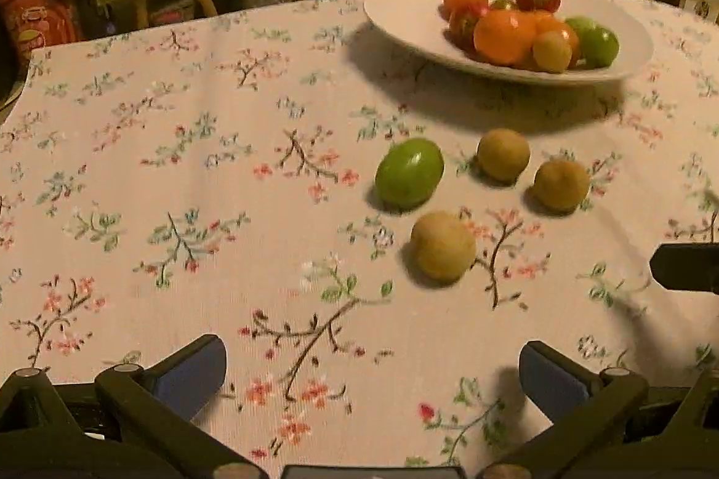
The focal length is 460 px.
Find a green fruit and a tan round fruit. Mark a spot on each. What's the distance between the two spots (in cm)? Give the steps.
Green fruit: at (409, 175), depth ≈ 20.4 cm
Tan round fruit: at (501, 155), depth ≈ 21.6 cm
Gap across the image ≈ 4.8 cm
Depth gap = 21.6 - 20.4 = 1.2 cm
Straight-line distance = √(gap across the image² + depth gap²) = √(4.8² + 1.2²) = 4.9 cm
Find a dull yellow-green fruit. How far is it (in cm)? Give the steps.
Location: (442, 244)
Edges: (416, 221), (466, 270)
Size in the image = √((466 - 416)² + (270 - 221)²) = 70 px
Actual size ≈ 2.8 cm
Depth = focal length · actual size / size in the image = 460 · 2.8 / 70 = 18.4 cm
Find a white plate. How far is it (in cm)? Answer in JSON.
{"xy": [402, 2], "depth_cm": 31.9}
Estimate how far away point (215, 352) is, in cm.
13.3
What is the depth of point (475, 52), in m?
0.298
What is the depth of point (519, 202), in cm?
21.7
